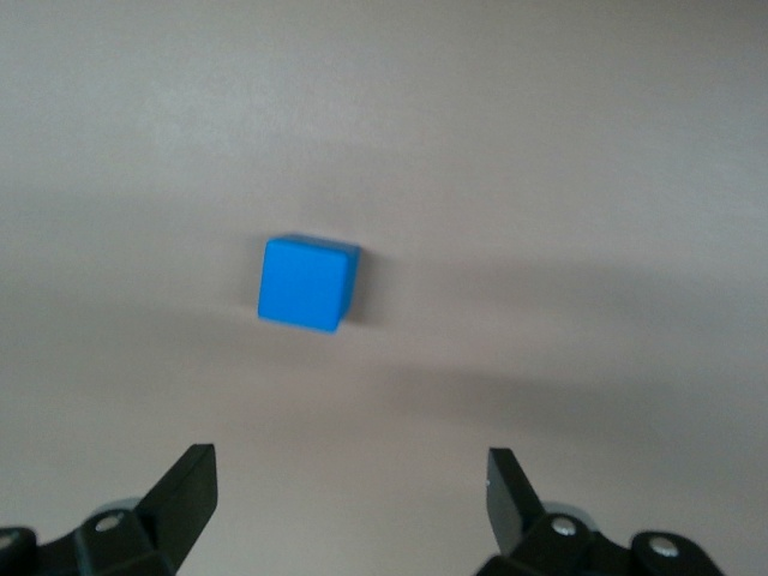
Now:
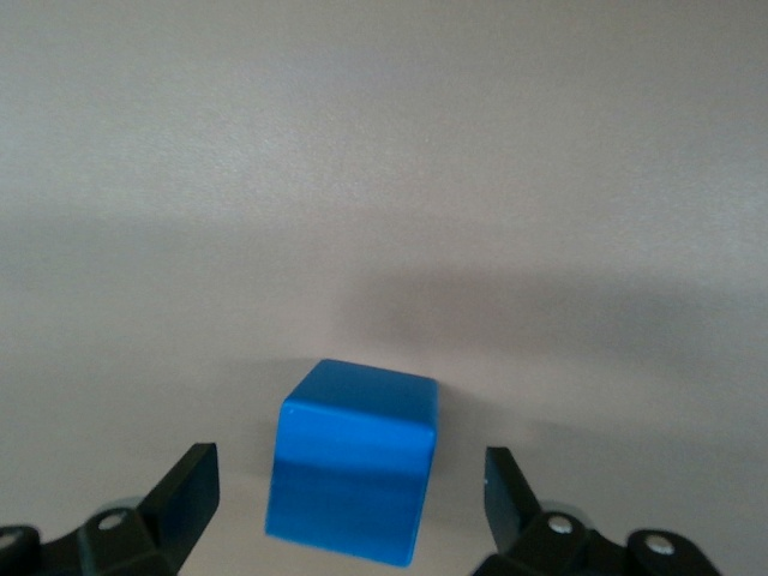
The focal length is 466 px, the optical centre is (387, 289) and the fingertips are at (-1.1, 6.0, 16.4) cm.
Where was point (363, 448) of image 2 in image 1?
[311, 267]
